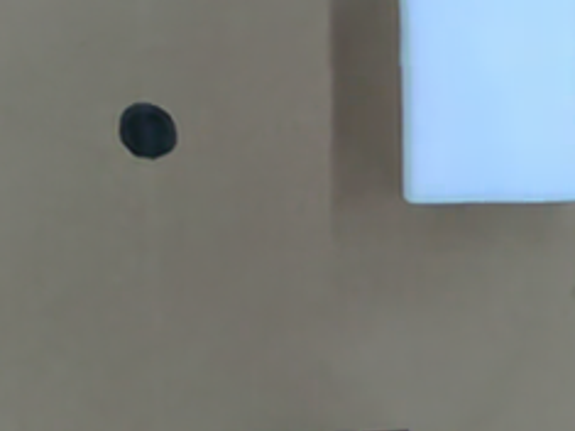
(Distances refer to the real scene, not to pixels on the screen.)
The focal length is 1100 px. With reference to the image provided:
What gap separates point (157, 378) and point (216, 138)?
0.097m

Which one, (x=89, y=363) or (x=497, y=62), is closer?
(x=497, y=62)

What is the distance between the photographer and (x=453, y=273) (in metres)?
0.437

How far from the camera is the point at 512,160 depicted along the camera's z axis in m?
0.401

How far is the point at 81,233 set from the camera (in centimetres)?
43.7

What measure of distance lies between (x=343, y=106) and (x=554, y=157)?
85 millimetres

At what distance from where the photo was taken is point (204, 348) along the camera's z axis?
0.440m

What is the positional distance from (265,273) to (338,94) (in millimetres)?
76

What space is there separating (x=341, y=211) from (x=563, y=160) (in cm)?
8.9

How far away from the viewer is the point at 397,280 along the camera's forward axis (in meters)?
0.437

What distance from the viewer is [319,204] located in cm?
43.6

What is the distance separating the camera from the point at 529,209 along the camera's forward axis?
1.426ft

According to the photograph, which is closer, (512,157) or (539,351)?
(512,157)

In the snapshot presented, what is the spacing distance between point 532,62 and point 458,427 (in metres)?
0.148

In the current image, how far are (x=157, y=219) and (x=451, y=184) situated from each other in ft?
0.384

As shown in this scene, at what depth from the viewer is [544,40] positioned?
399 mm

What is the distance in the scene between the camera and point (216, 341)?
0.440 m

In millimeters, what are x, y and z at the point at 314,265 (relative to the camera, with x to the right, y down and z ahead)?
(11, 20, 437)

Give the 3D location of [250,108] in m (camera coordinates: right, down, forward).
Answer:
(-0.014, -0.042, 0.433)

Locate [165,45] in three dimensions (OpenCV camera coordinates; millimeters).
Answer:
(-48, -67, 432)
